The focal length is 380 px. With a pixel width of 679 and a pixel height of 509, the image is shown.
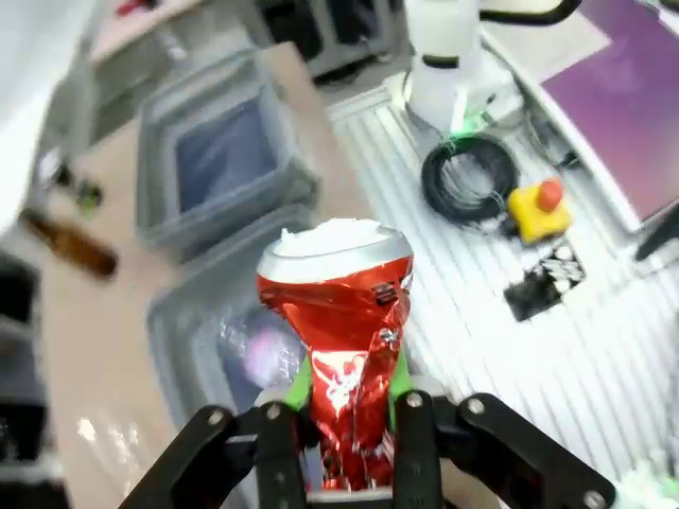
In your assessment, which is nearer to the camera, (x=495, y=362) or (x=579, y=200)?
(x=495, y=362)

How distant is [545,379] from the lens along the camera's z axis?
468 mm

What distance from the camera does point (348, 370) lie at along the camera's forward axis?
117mm

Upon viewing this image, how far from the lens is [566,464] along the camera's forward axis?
73 millimetres

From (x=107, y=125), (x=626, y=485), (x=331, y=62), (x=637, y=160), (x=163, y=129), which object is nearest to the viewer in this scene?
(x=626, y=485)

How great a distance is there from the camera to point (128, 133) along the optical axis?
653 millimetres

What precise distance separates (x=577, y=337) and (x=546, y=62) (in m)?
0.497

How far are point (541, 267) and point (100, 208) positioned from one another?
0.743m

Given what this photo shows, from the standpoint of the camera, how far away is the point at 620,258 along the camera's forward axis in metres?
0.497

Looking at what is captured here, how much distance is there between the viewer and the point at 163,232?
1.401ft

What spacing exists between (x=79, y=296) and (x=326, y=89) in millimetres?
1542

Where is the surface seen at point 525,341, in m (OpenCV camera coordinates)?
(0.263, 0.116, 0.495)

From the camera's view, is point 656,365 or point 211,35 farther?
point 211,35

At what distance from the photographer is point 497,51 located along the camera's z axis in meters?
0.628

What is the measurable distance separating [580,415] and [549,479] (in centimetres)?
49.4

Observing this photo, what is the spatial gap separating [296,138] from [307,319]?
1.512 ft

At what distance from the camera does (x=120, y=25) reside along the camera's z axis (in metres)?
1.146

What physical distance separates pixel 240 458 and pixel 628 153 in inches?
26.08

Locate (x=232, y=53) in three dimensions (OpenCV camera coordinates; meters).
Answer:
(-0.171, -0.329, 0.533)

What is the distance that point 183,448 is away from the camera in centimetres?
9.2

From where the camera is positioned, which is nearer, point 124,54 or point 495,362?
point 495,362

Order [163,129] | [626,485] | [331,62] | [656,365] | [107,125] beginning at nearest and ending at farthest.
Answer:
[626,485], [656,365], [163,129], [331,62], [107,125]

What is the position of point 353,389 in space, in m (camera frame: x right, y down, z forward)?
(0.004, 0.040, 0.115)
